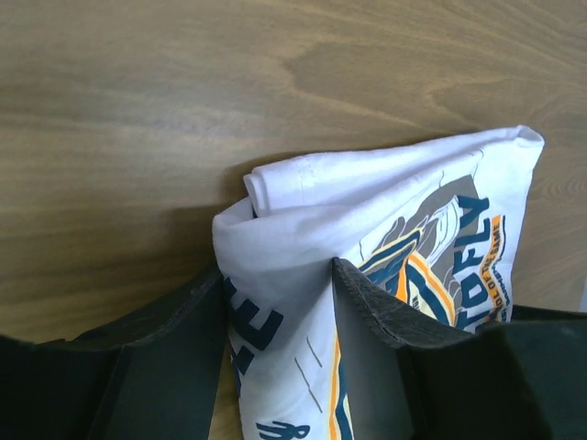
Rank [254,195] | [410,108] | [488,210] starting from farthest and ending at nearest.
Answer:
1. [488,210]
2. [410,108]
3. [254,195]

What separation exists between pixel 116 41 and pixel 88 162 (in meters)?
0.039

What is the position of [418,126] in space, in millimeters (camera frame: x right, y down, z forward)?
(73, -58, 212)

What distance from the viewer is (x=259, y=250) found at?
0.426 ft

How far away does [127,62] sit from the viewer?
0.377 feet

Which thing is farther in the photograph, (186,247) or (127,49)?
(186,247)

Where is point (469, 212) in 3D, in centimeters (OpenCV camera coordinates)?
(10.9, -0.8, 22.4)

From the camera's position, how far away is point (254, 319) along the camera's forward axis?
0.140m

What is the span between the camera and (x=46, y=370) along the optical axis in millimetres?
43

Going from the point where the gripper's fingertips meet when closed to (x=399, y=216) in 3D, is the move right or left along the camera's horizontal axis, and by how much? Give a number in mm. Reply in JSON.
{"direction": "right", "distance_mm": 58}

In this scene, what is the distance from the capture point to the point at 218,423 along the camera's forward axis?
0.549 ft

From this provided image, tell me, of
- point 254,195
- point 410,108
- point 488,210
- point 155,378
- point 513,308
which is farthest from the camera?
point 513,308

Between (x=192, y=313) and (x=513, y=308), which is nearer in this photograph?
(x=192, y=313)

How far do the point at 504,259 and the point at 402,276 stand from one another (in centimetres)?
11.3

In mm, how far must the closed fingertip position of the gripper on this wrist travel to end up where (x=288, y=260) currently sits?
14

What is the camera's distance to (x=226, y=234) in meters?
0.125

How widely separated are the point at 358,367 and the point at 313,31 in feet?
0.449

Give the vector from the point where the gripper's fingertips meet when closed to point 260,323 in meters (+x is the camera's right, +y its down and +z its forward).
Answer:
(-0.008, 0.022, -0.009)

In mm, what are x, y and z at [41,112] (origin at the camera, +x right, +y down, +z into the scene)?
(-75, -33, 104)

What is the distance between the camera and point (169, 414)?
0.075 metres

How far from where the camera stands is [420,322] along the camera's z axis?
78mm

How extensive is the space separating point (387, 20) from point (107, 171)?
0.152 m

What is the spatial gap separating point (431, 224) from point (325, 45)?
112mm

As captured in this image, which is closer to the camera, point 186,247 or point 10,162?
point 10,162

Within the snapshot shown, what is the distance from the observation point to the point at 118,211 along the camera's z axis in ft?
0.401

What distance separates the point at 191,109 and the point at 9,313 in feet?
0.288

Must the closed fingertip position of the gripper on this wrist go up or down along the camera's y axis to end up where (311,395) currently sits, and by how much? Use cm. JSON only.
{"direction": "down", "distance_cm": 6.0}
